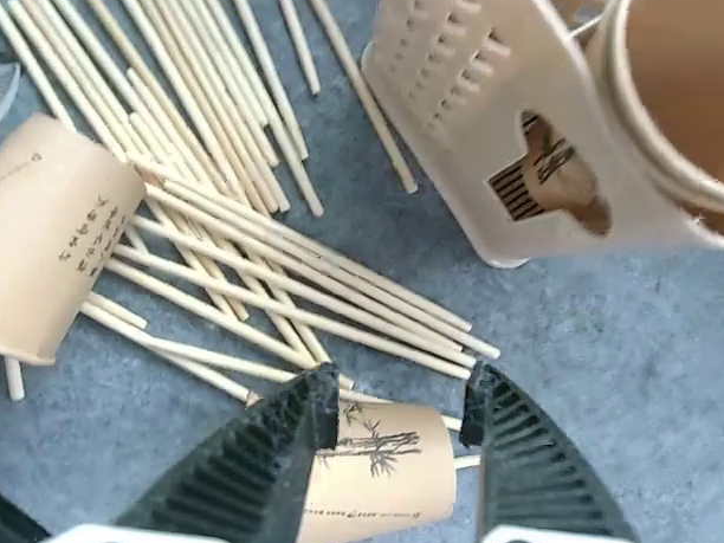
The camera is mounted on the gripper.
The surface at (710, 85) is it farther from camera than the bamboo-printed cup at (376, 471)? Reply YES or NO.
NO
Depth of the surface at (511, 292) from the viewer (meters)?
I'd estimate 0.289 meters.
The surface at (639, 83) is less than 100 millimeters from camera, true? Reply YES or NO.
NO
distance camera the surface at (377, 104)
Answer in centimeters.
Estimated at 28.5 centimeters.
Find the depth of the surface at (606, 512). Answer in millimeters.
Maybe 80 millimeters.
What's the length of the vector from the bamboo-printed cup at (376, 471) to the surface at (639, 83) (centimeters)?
Straight line: 17.9 centimeters.
